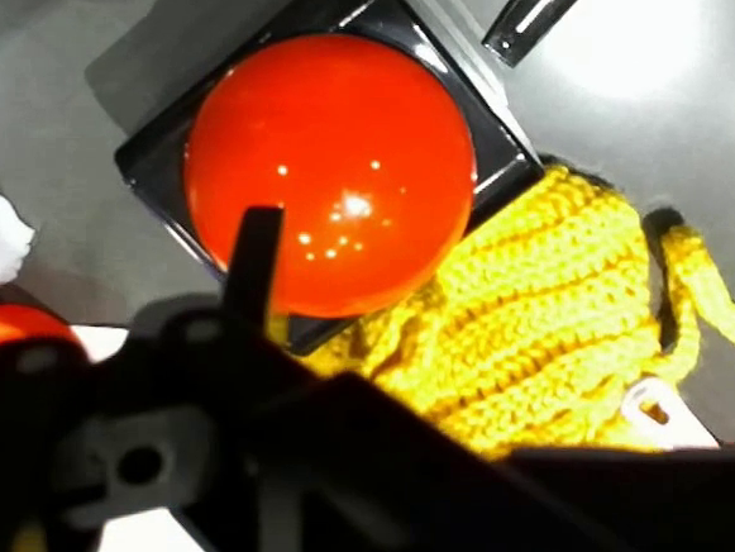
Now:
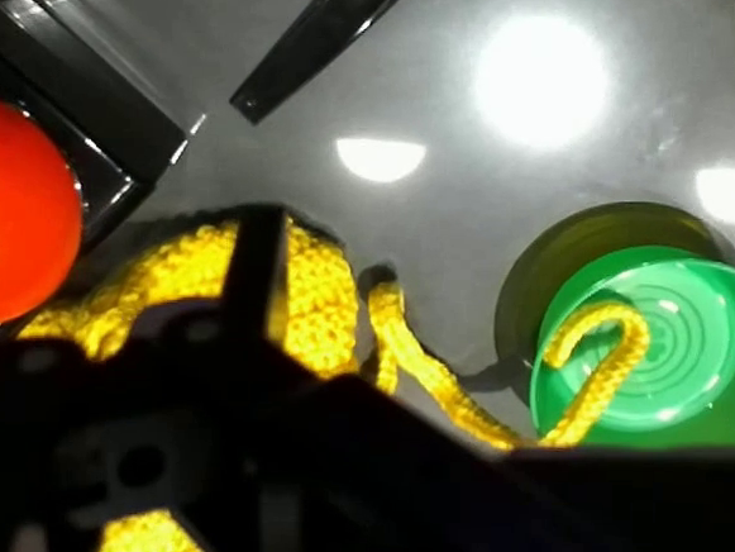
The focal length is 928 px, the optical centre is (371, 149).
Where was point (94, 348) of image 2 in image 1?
[397, 338]
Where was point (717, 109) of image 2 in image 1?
out of view
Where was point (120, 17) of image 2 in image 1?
out of view
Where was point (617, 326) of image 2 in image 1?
out of view
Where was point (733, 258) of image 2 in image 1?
out of view
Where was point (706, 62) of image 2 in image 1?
out of view
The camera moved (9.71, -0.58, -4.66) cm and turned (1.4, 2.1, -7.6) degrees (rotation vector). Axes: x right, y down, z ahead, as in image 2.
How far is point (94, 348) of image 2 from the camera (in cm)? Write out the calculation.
Match in image 1: (397, 338)
Lens distortion: small
Without the rotation = (397, 338) rotated by (-1.4, -2.1, 7.6) degrees = (336, 361)
Shift in x = 336 - 94 = 242 px
Pixels from centre = 336 - 371 = -35 px
Depth = (focal length × move right - pixels from centre × move ahead) / shift = (928 × 9.71 - (-35) × (-4.66)) / 242 = (9010.88 - 163.1) / 242 = 8847.78 / 242 = 36.6 cm
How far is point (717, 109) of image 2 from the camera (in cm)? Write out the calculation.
Match in image 1: out of view, so can't triangulate
Depth ≈ 41.1 cm
